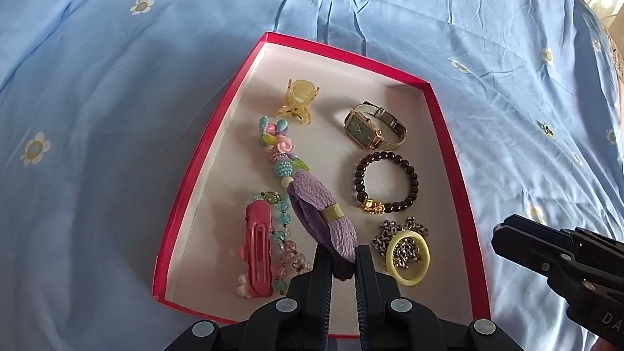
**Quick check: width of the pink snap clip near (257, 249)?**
0.7 inches

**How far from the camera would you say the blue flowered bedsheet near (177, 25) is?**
12.0 inches

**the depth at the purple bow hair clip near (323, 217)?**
5.0 inches

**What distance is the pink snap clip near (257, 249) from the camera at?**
6.1 inches

